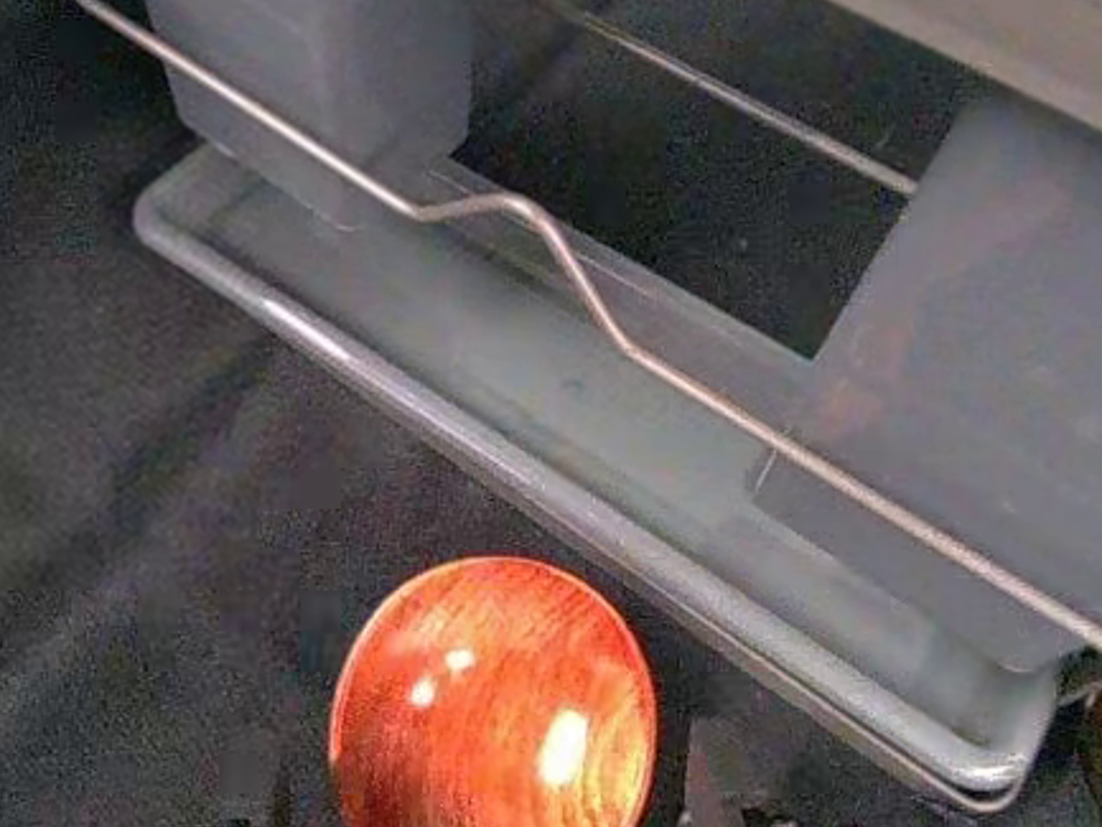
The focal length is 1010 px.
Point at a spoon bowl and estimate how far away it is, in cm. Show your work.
Location: (492, 731)
Edge pixels: (331, 787), (658, 734)
Apparent span = √((658 − 331)² + (787 − 734)²) = 331 px
Actual span ≈ 6.1 cm
Distance = focal length × actual span / apparent span = 1010 × 6.1 / 331 = 18.6 cm
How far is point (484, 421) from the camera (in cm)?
23.6
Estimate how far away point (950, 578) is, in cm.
16.3
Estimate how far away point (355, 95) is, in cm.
18.7
